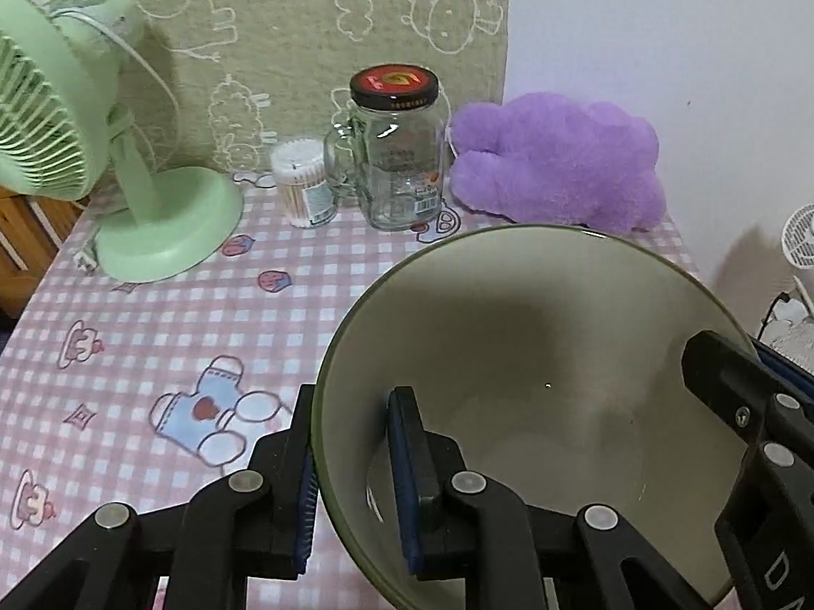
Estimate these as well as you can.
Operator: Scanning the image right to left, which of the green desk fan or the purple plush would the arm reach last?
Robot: The green desk fan
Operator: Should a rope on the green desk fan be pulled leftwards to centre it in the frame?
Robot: No
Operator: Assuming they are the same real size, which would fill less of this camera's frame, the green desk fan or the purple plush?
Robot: The purple plush
